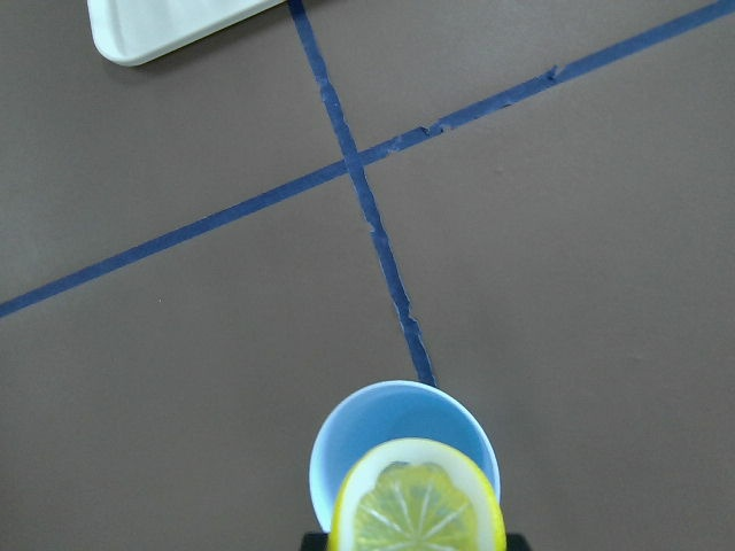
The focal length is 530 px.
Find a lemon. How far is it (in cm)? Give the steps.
Location: (415, 496)
Edge pixels: (339, 494), (494, 494)
Apparent span = 494 - 339 = 155 px
Real span: about 4.1 cm
Distance = focal length * real span / apparent span = 530 * 4.1 / 155 = 14.0 cm
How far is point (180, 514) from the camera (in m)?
0.319
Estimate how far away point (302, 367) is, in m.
0.318
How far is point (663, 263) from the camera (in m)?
0.282
